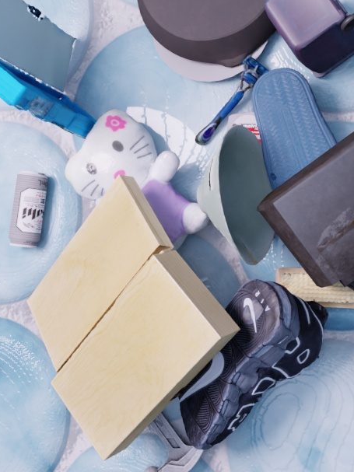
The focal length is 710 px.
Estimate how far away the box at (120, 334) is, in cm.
88.1
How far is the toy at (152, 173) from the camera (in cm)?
96.6
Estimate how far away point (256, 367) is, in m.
0.85
